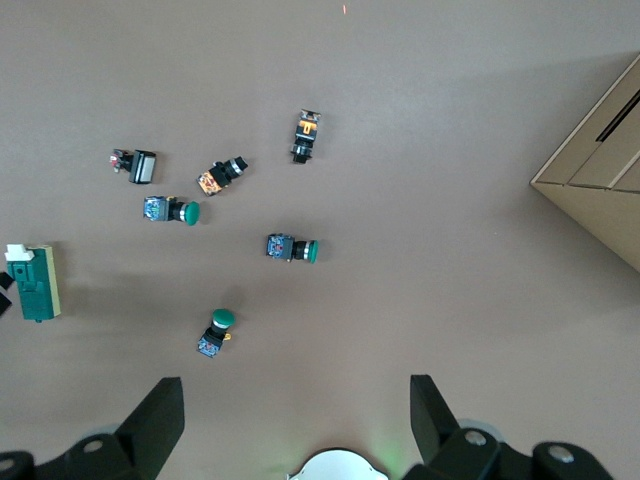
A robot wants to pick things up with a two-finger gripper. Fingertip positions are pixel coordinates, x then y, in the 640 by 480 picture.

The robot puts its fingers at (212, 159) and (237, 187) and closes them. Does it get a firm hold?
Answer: Yes

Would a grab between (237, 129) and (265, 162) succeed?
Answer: No

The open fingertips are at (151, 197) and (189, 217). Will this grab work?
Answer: No

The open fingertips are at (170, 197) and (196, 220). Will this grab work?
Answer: No

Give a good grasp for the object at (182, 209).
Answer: [[174, 225], [175, 191]]

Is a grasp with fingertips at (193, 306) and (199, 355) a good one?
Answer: No

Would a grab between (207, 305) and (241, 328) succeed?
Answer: Yes

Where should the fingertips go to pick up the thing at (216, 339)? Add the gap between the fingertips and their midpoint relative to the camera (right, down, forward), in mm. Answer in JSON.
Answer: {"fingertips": [[215, 305], [222, 354]], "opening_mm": 89, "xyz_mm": [-175, 150, 656]}

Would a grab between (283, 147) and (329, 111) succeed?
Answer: Yes

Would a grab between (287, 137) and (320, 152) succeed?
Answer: Yes

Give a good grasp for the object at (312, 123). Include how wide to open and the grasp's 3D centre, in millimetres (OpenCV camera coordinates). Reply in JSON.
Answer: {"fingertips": [[289, 135], [321, 142]], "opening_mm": 50, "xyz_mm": [-25, -156, 588]}

